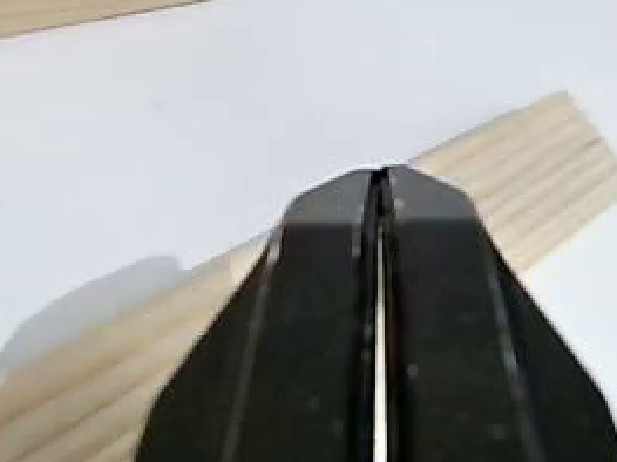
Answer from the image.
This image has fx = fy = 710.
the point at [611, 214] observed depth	22 cm
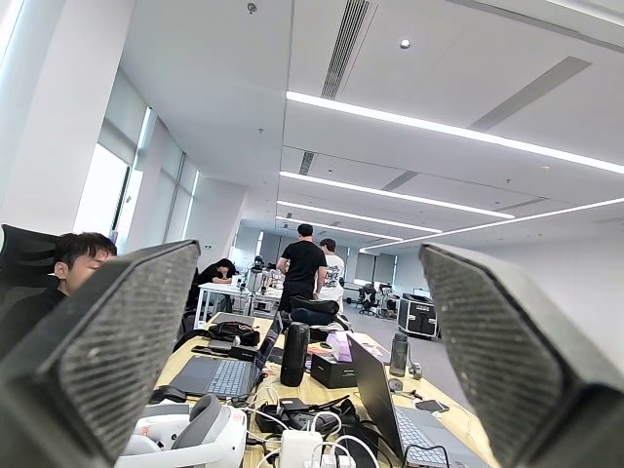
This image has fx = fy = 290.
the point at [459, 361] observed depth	7 cm
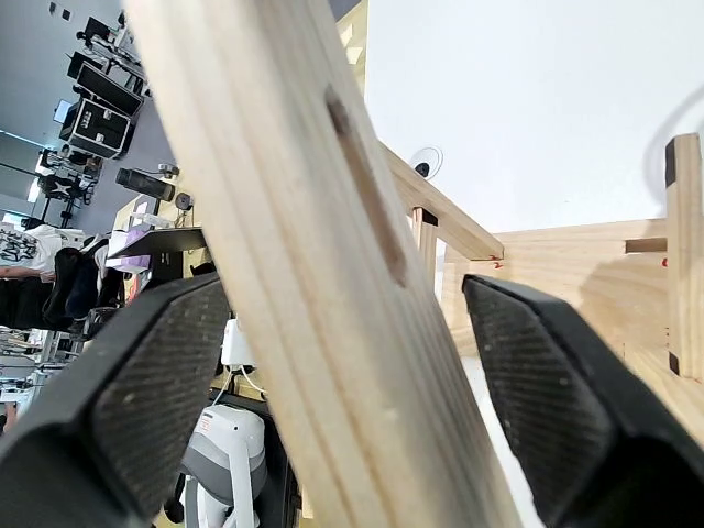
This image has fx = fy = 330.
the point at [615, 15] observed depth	37 cm
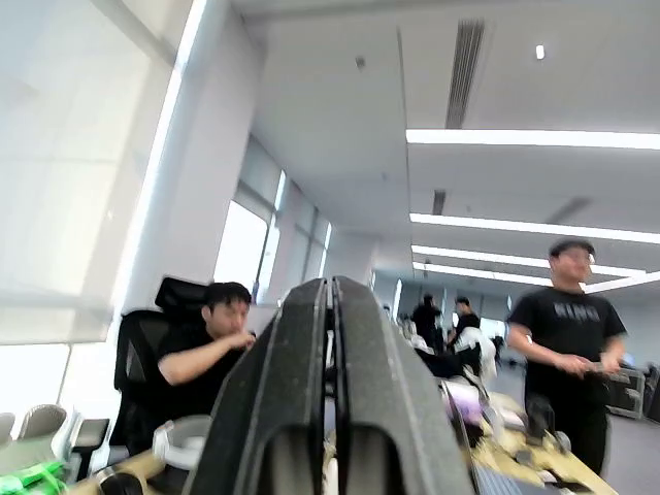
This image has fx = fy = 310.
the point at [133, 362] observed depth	111 cm
